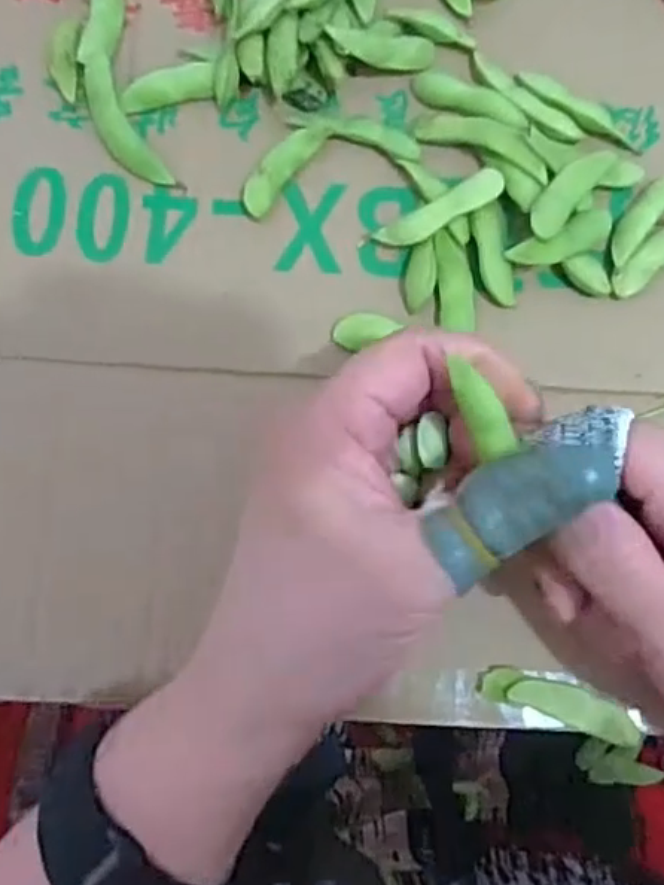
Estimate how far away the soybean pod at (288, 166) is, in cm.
31.2
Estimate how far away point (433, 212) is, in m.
0.30
